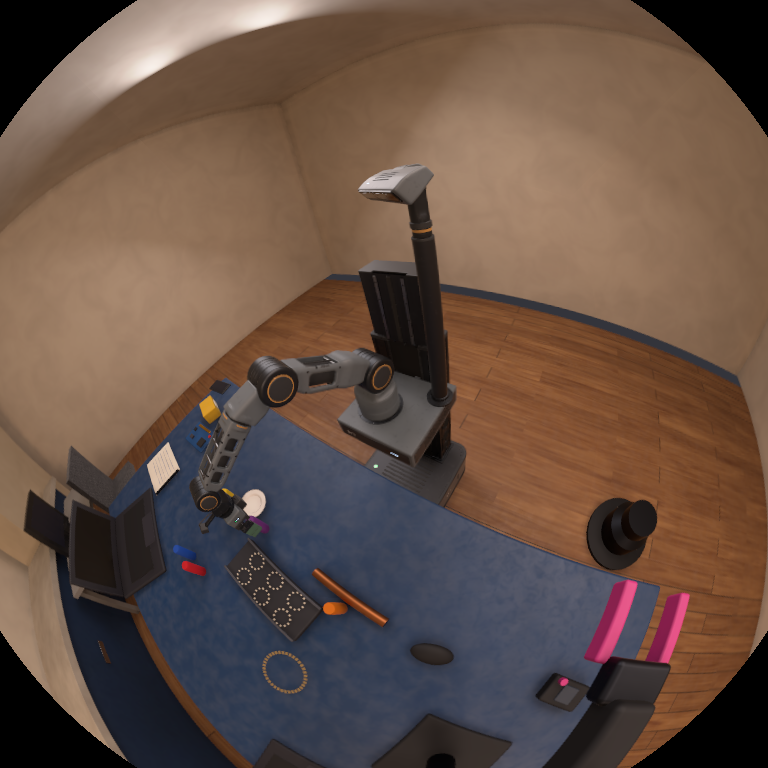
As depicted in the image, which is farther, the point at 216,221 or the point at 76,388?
the point at 216,221

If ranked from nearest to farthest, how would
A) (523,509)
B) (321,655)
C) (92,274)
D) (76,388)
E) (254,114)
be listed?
(321,655)
(523,509)
(92,274)
(76,388)
(254,114)

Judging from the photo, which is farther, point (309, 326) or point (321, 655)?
point (309, 326)

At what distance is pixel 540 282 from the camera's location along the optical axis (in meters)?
2.459

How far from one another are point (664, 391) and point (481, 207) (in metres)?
2.458

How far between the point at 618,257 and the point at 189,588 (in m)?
3.618

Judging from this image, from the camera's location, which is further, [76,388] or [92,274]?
[76,388]

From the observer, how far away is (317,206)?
3381mm

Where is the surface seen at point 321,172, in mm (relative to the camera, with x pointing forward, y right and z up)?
(2895, -847, 2867)

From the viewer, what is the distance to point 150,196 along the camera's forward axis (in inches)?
65.32

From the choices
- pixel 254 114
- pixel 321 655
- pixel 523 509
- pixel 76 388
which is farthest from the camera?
pixel 254 114

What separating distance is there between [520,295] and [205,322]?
3.716m

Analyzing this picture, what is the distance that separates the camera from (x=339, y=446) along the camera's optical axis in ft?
6.088

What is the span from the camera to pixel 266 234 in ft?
10.060

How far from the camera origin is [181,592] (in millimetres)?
576

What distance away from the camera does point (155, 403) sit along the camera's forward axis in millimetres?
2492

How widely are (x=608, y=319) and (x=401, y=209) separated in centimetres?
264.1

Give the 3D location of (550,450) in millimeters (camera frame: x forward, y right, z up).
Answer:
(1487, 1053, -421)

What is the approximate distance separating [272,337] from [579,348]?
3.330 meters

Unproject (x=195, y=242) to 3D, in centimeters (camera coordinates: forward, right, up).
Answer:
(234.4, -216.2, 162.3)

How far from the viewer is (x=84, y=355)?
161.4 cm

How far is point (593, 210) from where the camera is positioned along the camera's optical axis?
160.1 cm

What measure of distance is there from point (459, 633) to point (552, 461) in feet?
4.290
